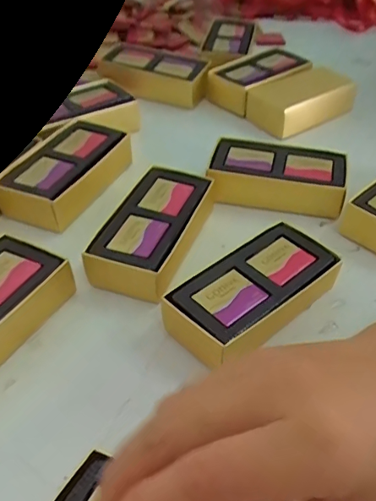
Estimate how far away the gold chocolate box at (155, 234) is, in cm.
36.0
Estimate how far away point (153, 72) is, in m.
0.518
